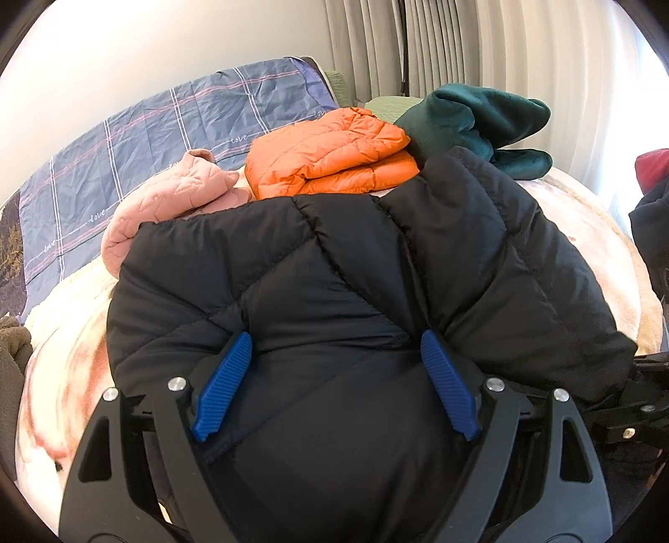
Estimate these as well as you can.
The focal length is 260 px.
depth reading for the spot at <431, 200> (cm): 12.7
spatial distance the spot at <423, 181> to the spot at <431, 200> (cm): 1.6
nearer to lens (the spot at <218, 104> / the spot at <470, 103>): spot at <470, 103>
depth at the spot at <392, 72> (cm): 99.8
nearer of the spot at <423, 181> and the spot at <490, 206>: spot at <490, 206>
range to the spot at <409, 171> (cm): 31.8
